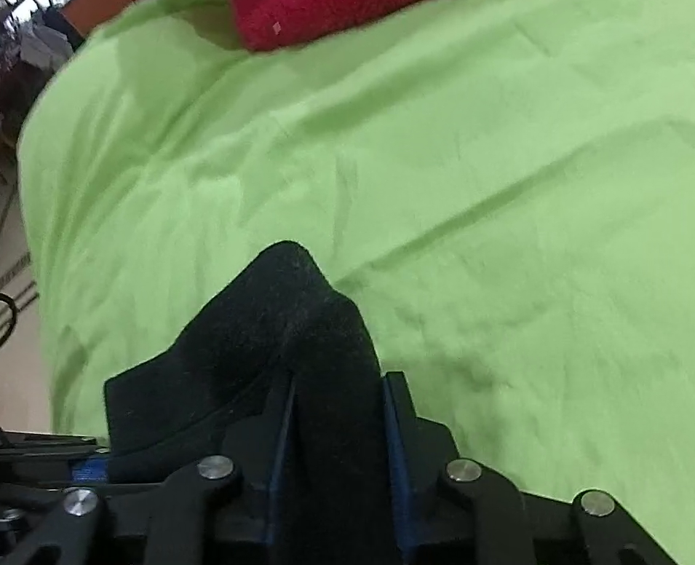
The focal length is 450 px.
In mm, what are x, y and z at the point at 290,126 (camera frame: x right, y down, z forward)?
(-32, -87, 237)

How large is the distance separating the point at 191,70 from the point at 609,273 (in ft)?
1.029

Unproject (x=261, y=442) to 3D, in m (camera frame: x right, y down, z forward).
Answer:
(-0.019, 0.035, 0.092)

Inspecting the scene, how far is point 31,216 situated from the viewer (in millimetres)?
335

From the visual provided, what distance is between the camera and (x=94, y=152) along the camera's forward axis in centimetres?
30.3

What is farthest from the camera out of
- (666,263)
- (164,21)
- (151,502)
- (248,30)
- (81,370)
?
(164,21)

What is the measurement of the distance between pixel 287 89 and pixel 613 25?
0.198 m

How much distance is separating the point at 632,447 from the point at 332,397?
9.4 cm

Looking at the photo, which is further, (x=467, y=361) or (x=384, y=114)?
(x=384, y=114)

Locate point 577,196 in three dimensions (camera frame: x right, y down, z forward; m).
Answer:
(0.088, -0.032, 0.152)

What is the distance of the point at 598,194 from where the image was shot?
0.148 meters

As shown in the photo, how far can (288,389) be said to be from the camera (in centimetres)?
10.8

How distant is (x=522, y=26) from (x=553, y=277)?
0.147 m

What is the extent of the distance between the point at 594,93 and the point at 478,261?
9.9 centimetres

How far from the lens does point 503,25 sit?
204mm

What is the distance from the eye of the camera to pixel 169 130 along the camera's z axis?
29.5 cm

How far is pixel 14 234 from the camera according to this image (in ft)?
7.106

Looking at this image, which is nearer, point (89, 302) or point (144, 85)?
point (89, 302)

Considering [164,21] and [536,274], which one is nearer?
[536,274]

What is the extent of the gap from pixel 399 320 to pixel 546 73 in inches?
5.41

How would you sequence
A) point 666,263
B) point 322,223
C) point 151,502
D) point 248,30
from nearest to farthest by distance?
point 151,502 → point 666,263 → point 322,223 → point 248,30

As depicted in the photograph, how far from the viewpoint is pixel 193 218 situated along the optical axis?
25.4cm

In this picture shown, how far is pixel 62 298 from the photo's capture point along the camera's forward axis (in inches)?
11.45
